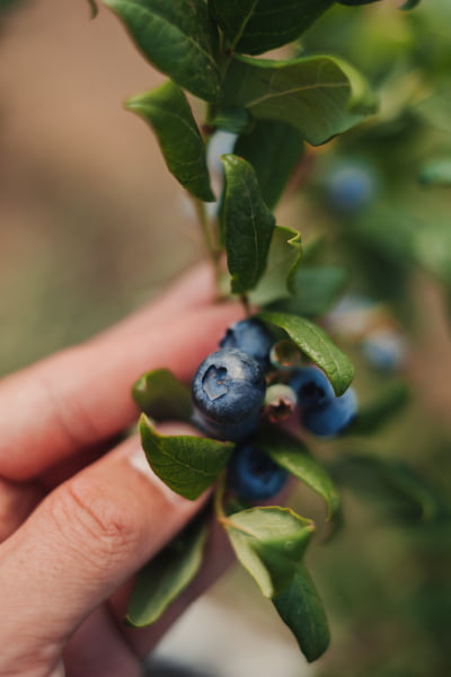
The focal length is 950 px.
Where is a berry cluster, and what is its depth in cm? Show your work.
Position in the image: (259, 397)
Edges: (230, 327), (286, 476)
Size in pixels = √((286 − 230)² + (476 − 327)²) = 159 px
True size ≈ 3.2 cm
Distance from the camera = focal length × true size / size in pixels = 950 × 3.2 / 159 = 19.1 cm
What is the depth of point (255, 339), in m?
0.191
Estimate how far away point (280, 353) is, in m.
0.189
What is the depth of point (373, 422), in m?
0.233
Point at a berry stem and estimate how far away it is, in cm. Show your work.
Position in the image: (208, 237)
Edges: (196, 198), (218, 288)
Size in pixels = √((218 − 196)² + (288 − 198)²) = 93 px
True size ≈ 2.1 cm
Distance from the camera = focal length × true size / size in pixels = 950 × 2.1 / 93 = 21.5 cm
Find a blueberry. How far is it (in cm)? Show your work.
Position in the image: (228, 395)
Edges: (226, 439), (232, 350)
Size in pixels = √((232 − 226)² + (439 − 350)²) = 89 px
True size ≈ 1.7 cm
Distance from the camera = focal length × true size / size in pixels = 950 × 1.7 / 89 = 18.1 cm
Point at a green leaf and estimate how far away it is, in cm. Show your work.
Position in the image: (301, 94)
Edges: (224, 81), (376, 106)
Size in pixels = √((376 − 224)² + (106 − 81)²) = 154 px
True size ≈ 2.8 cm
Distance from the camera = focal length × true size / size in pixels = 950 × 2.8 / 154 = 17.3 cm
